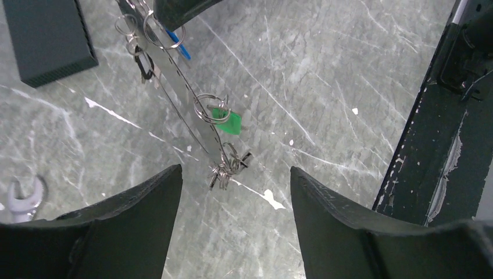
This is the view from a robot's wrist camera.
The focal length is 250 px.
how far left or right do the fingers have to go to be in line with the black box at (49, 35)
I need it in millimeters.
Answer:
287mm left
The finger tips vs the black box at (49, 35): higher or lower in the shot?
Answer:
Lower
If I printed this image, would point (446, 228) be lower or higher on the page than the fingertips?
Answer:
Lower
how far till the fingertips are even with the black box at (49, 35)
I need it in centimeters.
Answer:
Approx. 26.9cm
